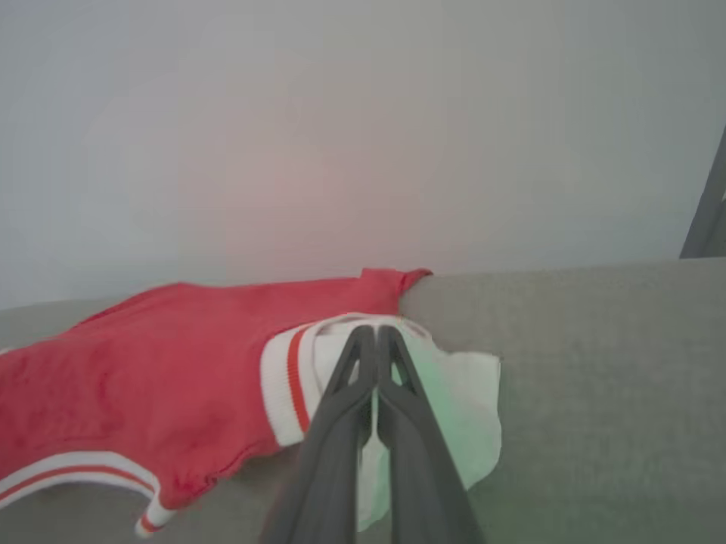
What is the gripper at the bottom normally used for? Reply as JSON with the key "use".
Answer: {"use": "grasping and holding objects"}
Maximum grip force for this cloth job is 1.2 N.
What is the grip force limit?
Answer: 1.2 N at most
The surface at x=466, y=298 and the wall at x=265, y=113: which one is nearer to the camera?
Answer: The surface at x=466, y=298
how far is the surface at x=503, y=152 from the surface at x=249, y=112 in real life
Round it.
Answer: 9 inches
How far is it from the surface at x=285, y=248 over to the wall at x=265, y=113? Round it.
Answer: 7 inches
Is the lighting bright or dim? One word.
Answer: Dim
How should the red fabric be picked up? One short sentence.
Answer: Pinch a raised fold gently and lift it slowly.
